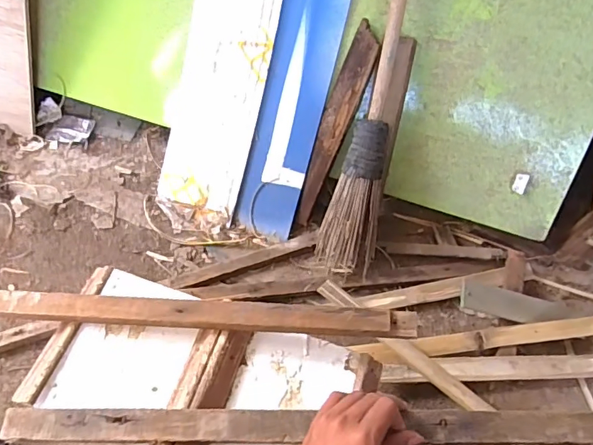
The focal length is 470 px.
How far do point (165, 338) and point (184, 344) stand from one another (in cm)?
2.6

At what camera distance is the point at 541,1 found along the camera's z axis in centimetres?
76.3

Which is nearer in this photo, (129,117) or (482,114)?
(482,114)

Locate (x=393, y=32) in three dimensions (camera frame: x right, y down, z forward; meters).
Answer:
(0.163, -0.320, 0.786)

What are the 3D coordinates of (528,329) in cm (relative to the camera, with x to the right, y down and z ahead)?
(41.8, 19.1, 85.7)

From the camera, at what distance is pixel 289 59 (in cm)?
88.8

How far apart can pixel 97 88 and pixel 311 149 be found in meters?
0.521

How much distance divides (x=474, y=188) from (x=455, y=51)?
253 mm

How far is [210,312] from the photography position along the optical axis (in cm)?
53.0

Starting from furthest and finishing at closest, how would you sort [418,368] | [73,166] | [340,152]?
[73,166]
[340,152]
[418,368]

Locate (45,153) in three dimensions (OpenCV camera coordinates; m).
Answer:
(-0.573, -0.159, 1.062)

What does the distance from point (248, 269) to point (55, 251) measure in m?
0.396

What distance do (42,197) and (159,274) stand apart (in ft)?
1.063

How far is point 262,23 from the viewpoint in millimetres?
875

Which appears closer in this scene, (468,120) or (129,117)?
(468,120)

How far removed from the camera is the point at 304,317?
519mm

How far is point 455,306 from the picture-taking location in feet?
2.988

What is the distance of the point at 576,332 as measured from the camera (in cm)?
85.8

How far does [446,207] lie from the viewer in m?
0.922

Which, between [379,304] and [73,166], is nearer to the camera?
[379,304]

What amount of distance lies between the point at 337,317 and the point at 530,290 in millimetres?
604

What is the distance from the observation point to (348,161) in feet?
2.769

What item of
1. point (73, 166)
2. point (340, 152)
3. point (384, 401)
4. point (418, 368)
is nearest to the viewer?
point (384, 401)
